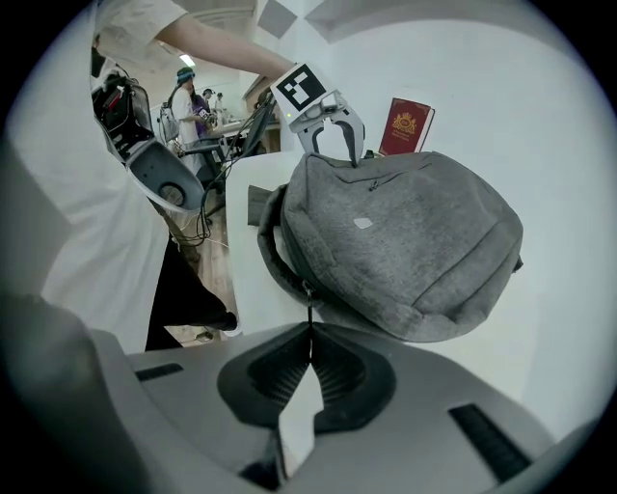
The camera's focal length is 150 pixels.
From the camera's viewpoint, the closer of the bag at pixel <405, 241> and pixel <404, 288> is pixel <404, 288>.
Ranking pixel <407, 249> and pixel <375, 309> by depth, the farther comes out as pixel <407, 249>.
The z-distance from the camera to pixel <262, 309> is 12.9 cm.
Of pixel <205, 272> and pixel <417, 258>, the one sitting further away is pixel <205, 272>.
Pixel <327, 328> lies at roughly 9.2 cm from the camera.
